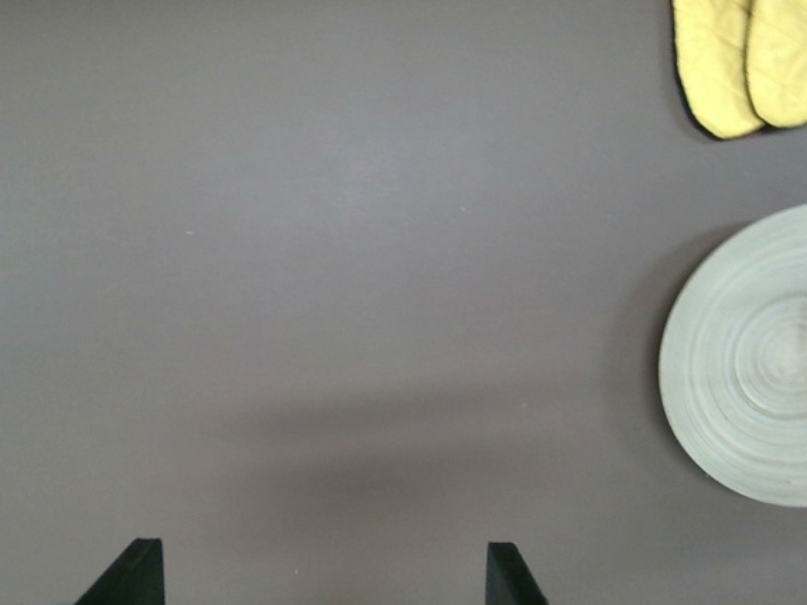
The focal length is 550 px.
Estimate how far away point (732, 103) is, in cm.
51.1
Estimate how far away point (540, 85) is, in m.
0.532
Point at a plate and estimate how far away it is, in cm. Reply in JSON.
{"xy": [735, 338], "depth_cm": 54.1}
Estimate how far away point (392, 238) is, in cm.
55.6
